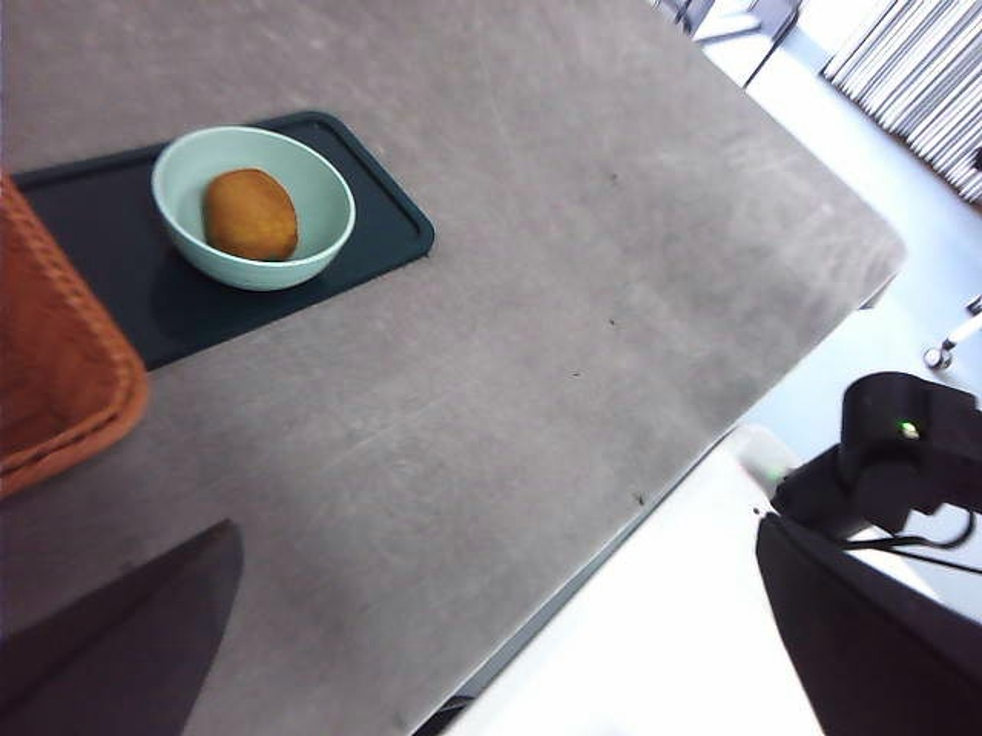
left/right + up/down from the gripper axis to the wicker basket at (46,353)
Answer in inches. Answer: The gripper should go 9.4 inches left and 1.9 inches down.
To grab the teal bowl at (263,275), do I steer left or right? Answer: I'm going with left.
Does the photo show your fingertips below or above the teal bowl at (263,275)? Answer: In the photo, the fingertips are below the teal bowl at (263,275).
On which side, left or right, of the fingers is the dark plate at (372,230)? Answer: Left for the dark plate at (372,230).
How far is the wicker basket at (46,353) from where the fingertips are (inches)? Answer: The wicker basket at (46,353) is 13.4 inches away.
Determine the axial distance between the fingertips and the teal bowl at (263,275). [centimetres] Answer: The teal bowl at (263,275): 32.8 centimetres.
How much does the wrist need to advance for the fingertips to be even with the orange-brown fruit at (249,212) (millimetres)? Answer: Close to 348 millimetres.
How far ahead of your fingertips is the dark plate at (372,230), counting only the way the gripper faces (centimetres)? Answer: It's 43.4 centimetres.
